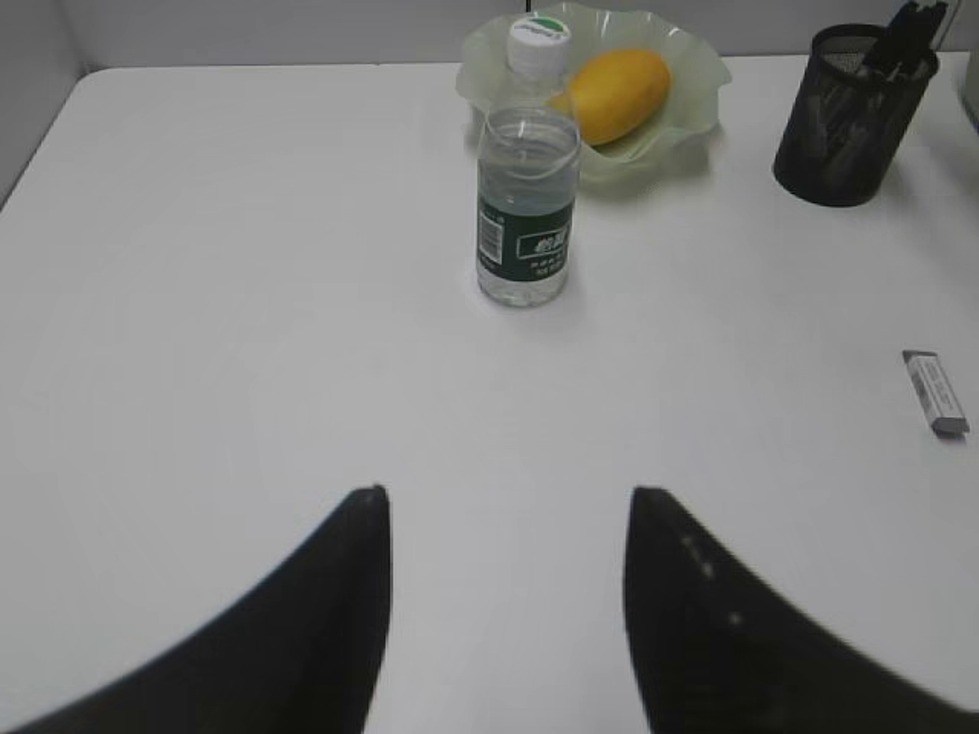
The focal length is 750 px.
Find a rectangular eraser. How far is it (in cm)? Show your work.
Position in the image: (943, 412)
Endpoints: (915, 350), (953, 433)
Size in pixels = sqrt((953 - 915)^2 + (433 - 350)^2) = 91 px
Actual size ≈ 5.5 cm
Depth = focal length * actual size / size in pixels = 750 * 5.5 / 91 = 45.3 cm
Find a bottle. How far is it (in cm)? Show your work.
Position in the image: (531, 138)
Endpoints: (479, 159), (578, 162)
Size in pixels = sqrt((578 - 479)^2 + (162 - 159)^2) = 99 px
Actual size ≈ 5.5 cm
Depth = focal length * actual size / size in pixels = 750 * 5.5 / 99 = 41.7 cm
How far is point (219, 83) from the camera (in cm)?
66.1
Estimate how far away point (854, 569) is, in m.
0.369
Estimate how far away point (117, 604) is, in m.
0.351
